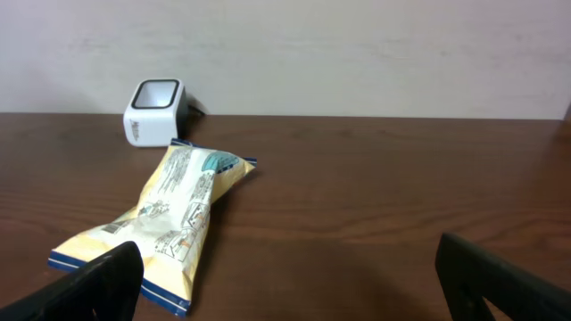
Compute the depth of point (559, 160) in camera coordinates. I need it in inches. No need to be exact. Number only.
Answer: 17
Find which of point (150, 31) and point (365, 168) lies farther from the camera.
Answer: point (150, 31)
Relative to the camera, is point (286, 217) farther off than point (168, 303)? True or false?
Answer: True.
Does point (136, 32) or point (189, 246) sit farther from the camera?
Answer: point (136, 32)
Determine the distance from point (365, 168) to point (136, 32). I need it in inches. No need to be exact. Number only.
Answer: 19
